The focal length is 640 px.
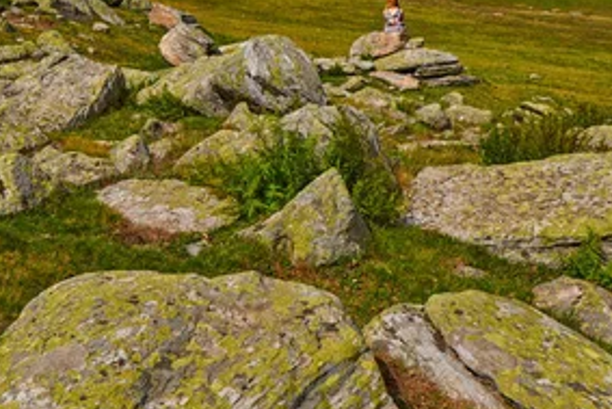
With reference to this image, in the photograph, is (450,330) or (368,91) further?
(368,91)

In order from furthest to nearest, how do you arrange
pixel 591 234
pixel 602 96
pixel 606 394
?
pixel 602 96 → pixel 591 234 → pixel 606 394

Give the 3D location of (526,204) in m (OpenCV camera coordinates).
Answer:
(6.18, -0.01, 18.15)

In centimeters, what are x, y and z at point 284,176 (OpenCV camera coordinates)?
(-61, -79, 1789)

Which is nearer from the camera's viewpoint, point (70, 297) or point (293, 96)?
point (70, 297)

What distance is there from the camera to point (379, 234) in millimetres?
17239

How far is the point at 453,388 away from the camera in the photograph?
462 inches

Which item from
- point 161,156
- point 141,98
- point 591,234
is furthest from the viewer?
point 141,98

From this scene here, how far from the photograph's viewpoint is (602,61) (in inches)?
2429

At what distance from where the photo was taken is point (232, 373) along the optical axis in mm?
9417

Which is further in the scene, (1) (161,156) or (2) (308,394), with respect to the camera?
(1) (161,156)

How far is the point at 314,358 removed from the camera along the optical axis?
9785mm

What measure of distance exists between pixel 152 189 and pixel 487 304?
971 cm

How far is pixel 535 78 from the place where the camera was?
50521 millimetres

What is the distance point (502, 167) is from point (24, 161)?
13.9 meters

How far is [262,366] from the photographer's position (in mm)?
9527

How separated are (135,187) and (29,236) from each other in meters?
3.75

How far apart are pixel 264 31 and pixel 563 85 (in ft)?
87.6

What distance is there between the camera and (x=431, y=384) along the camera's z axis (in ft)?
38.9

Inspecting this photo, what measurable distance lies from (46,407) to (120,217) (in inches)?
341

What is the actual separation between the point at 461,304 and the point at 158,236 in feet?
25.0

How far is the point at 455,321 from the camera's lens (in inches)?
494

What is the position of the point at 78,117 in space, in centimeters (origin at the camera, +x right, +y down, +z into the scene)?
(-873, -333, 2438)
